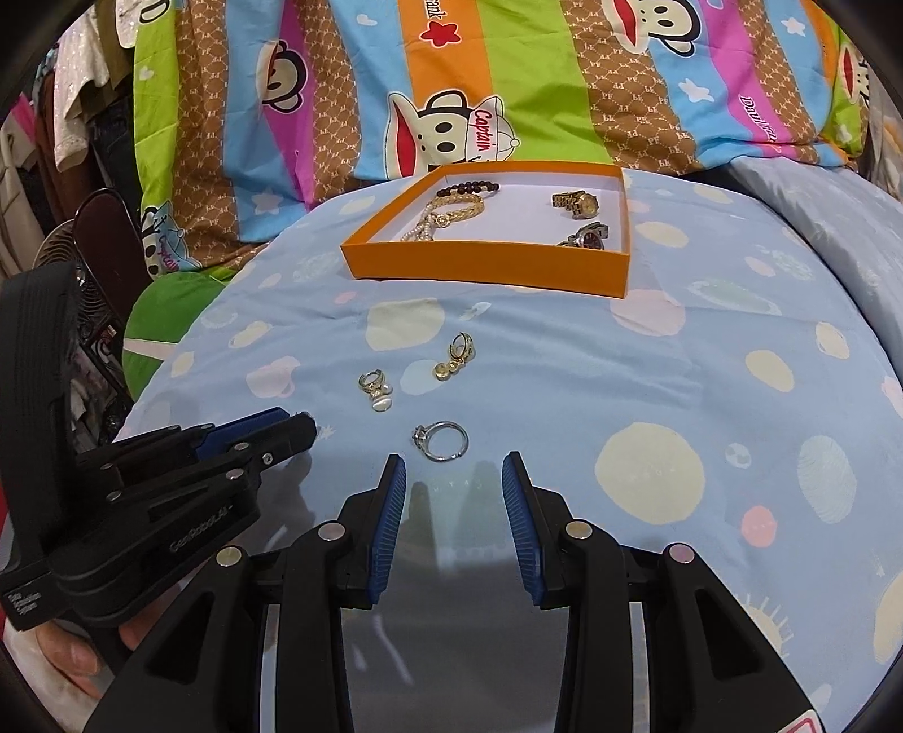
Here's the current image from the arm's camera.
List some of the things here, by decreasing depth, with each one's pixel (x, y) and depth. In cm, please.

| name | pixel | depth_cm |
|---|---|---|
| dark bead bracelet | [479, 186] | 33.4 |
| gold earring | [461, 350] | 19.0 |
| gold earring | [373, 383] | 18.5 |
| silver ring | [421, 436] | 15.6 |

